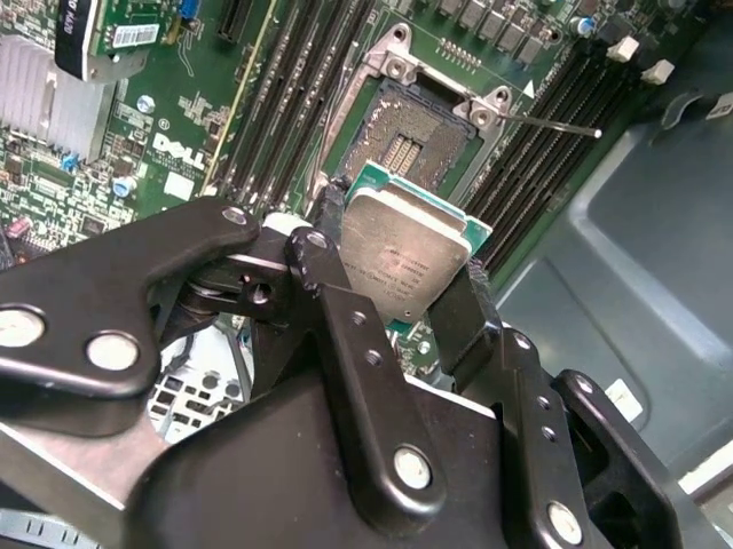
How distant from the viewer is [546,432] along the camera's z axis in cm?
8.8

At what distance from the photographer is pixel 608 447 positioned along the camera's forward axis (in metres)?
0.10

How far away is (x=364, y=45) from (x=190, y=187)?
4.44 inches

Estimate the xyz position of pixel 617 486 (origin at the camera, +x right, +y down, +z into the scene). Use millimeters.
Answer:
(53, 45, 94)

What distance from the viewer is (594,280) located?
20.0 centimetres

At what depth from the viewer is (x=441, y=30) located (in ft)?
0.66

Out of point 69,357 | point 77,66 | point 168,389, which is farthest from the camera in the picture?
point 168,389

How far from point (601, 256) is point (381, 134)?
11.7 cm

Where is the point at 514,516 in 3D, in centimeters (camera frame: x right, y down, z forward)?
(2.3, 3.7, 6.9)

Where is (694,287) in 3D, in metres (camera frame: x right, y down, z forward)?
(0.116, 0.005, 0.158)

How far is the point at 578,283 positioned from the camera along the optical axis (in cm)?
21.0

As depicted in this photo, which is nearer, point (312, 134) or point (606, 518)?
point (606, 518)

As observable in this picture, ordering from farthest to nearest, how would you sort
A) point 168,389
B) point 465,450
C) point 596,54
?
point 168,389 > point 596,54 > point 465,450

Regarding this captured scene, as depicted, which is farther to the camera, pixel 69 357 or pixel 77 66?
pixel 77 66

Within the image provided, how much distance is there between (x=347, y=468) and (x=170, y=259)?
0.159 ft

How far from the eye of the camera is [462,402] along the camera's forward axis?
3.68 inches

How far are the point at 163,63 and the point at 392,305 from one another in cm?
15.7

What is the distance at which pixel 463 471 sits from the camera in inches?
2.98

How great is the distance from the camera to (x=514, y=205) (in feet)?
0.78

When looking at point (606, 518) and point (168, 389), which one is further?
point (168, 389)

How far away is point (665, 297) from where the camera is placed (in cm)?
16.6

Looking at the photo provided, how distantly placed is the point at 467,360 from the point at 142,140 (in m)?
0.19

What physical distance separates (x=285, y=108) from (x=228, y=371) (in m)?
0.19
